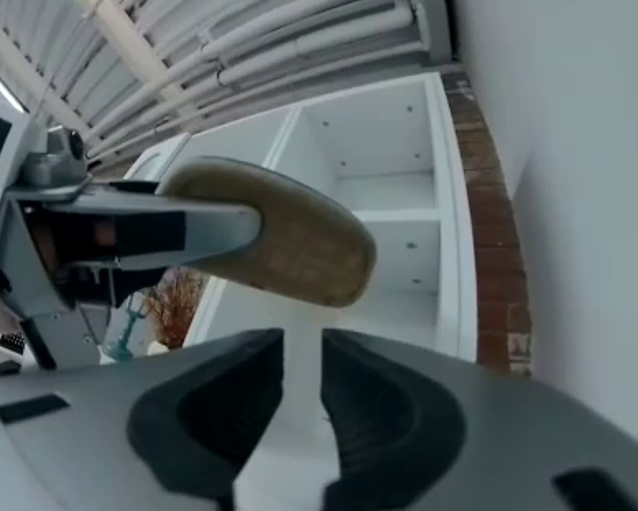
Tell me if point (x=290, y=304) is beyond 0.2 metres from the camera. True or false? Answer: True
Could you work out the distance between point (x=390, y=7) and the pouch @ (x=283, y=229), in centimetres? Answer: 142.0 centimetres
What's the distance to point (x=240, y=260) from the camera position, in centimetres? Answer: Somewhere near 14.0 centimetres.
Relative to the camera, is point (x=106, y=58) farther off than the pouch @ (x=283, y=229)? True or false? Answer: True
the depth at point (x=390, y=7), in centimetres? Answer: 82.7 centimetres, roughly.
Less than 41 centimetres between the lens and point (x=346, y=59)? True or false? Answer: False
